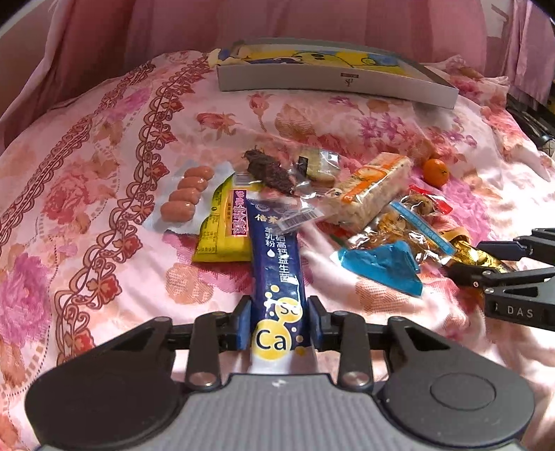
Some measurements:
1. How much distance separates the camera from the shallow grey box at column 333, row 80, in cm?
About 29.1 centimeters.
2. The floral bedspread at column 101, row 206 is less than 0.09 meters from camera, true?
No.
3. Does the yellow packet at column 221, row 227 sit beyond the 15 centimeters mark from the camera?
Yes.
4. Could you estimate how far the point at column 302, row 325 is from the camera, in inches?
About 5.3 inches.
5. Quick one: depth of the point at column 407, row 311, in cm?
About 15.6 centimeters.
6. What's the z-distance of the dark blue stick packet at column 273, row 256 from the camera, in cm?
About 17.0 centimeters.
